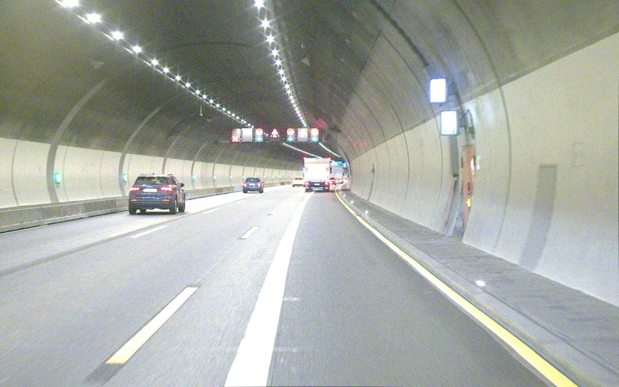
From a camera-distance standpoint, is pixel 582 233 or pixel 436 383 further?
pixel 582 233

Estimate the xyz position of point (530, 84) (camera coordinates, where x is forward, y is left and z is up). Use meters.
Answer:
(17.71, -3.58, 1.67)

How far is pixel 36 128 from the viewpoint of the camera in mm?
50192

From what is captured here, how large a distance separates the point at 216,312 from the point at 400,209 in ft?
108

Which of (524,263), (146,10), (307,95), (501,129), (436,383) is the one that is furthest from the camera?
(307,95)

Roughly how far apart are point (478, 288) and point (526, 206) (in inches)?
156

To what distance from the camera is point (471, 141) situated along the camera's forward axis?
25.2 m

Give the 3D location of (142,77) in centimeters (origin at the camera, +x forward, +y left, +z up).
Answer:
(6015, 900, 608)

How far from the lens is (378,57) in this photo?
3556cm

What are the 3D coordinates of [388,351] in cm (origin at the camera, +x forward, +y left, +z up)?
(967, -70, -141)

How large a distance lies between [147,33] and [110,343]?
40.6 meters

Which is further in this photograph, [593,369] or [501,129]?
[501,129]

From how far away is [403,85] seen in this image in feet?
114

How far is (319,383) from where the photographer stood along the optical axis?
26.3 ft

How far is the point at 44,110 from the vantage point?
4952 cm

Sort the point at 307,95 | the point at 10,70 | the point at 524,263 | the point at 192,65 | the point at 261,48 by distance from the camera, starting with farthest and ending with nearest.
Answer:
1. the point at 307,95
2. the point at 192,65
3. the point at 261,48
4. the point at 10,70
5. the point at 524,263

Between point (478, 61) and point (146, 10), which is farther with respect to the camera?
point (146, 10)

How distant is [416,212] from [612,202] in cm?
2419

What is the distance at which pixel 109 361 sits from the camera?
8649 mm

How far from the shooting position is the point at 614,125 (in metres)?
13.2

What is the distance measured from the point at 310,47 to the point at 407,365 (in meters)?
39.9

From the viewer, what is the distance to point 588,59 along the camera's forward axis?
13.9 m

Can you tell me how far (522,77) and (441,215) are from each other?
1219cm
